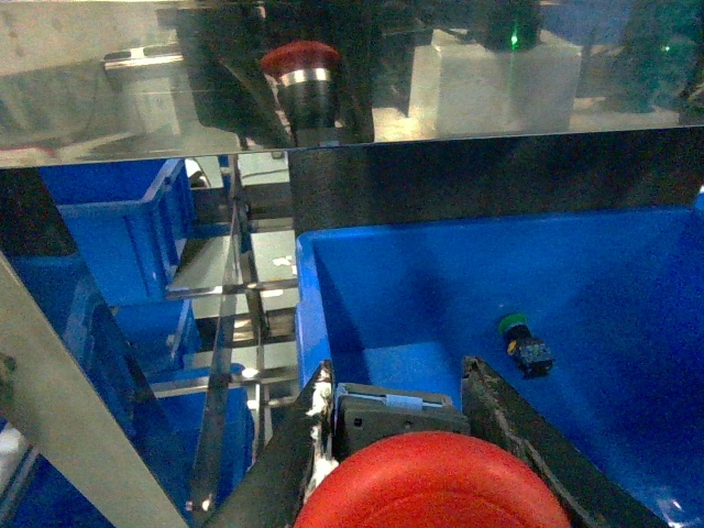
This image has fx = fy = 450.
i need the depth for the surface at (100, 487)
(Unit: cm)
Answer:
About 22.2 centimetres.
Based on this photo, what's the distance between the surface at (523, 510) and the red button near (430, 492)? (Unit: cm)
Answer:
About 1.4 centimetres.
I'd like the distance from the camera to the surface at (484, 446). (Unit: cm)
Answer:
About 7.0 centimetres.
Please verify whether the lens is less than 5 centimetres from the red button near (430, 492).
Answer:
No.
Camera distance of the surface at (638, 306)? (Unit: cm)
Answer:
About 57.6 centimetres.
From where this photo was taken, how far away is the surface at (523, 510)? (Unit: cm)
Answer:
About 6.2 centimetres.
